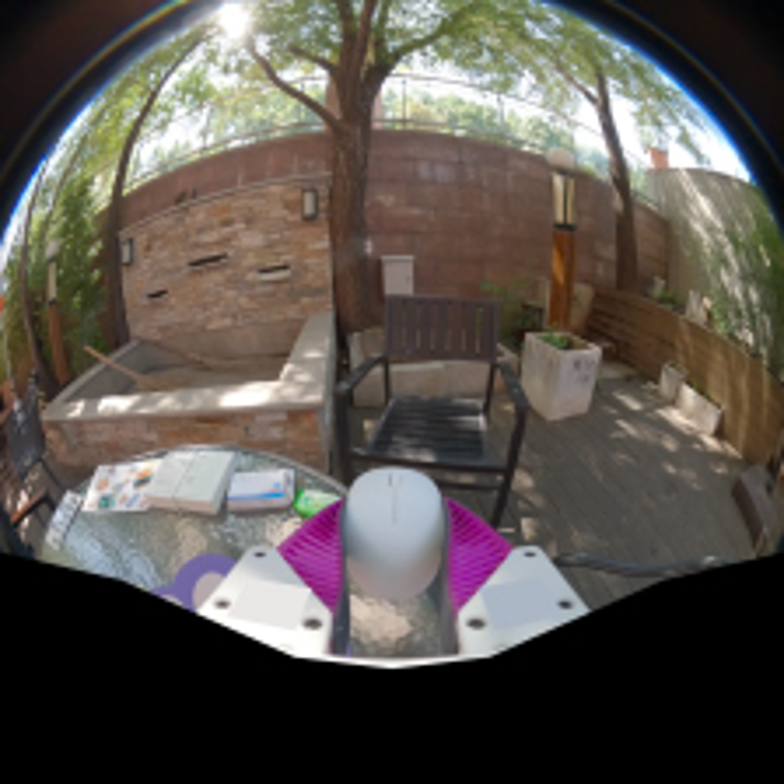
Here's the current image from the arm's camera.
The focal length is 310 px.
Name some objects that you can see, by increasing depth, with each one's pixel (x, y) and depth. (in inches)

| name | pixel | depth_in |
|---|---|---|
| white book | [162, 488] | 14.7 |
| white book | [204, 484] | 15.7 |
| white book | [274, 488] | 16.3 |
| dark outdoor armchair | [432, 435] | 42.5 |
| white square planter | [554, 383] | 71.0 |
| wooden lamp post | [561, 253] | 78.2 |
| white electrical box | [397, 271] | 113.3 |

